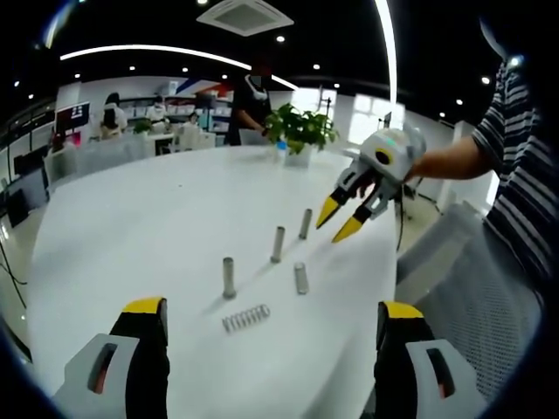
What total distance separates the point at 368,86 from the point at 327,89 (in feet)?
3.93

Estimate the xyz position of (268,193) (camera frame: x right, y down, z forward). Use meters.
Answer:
(-0.023, -0.066, 0.530)

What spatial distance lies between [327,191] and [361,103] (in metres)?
4.87

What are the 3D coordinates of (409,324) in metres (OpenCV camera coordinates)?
(0.066, 0.053, 0.062)

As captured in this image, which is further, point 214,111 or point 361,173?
point 214,111

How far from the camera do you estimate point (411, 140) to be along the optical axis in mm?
175

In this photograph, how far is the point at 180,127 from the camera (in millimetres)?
2300

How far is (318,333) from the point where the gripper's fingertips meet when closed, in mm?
102

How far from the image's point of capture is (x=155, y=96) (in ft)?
10.33

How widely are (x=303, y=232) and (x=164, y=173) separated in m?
0.59

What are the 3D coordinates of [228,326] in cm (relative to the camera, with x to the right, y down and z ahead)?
(-5.1, 11.7, 16.9)

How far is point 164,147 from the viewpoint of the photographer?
2.35 meters

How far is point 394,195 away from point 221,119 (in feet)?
16.22

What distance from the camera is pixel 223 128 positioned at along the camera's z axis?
4.24 meters

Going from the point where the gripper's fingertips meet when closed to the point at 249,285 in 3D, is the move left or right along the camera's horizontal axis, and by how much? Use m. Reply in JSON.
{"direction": "left", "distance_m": 0.039}

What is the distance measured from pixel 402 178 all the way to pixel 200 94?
425.4 cm

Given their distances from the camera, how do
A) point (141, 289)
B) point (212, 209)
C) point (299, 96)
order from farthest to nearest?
point (299, 96) → point (212, 209) → point (141, 289)

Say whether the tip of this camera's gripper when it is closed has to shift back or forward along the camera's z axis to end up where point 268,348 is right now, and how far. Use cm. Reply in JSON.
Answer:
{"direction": "forward", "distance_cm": 3.7}

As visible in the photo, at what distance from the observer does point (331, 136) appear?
0.93m

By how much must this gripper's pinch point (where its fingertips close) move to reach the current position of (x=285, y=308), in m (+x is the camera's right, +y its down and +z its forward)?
(0.007, 0.052, 0.087)

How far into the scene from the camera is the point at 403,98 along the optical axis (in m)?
3.17

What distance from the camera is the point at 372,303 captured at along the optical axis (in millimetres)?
215

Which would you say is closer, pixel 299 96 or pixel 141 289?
pixel 141 289

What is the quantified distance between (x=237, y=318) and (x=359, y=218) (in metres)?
0.20

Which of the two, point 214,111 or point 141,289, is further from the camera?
point 214,111

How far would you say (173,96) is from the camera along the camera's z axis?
3.45m

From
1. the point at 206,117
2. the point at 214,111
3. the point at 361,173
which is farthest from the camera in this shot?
the point at 214,111
